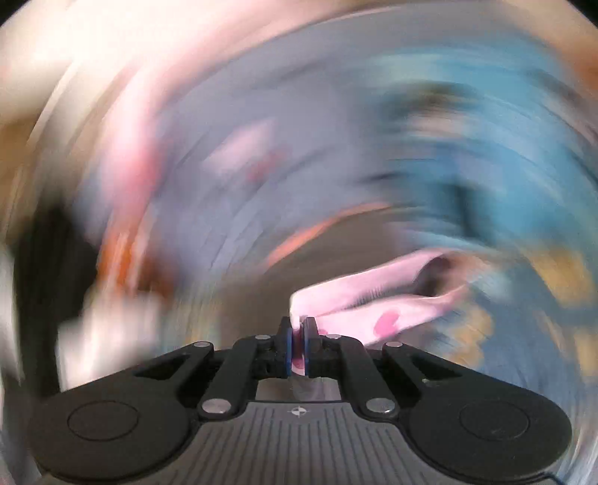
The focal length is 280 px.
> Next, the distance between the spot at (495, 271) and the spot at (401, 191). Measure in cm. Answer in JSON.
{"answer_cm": 23.4}
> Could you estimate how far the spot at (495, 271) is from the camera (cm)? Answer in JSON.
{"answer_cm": 28.5}
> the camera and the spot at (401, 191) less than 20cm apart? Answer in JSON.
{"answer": false}
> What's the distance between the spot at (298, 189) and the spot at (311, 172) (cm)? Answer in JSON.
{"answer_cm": 4.4}
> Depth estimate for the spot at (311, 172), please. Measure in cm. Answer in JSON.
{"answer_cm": 50.5}
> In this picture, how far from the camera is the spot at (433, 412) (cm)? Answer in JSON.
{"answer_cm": 4.8}
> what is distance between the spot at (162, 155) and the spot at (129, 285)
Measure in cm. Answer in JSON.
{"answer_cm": 32.1}
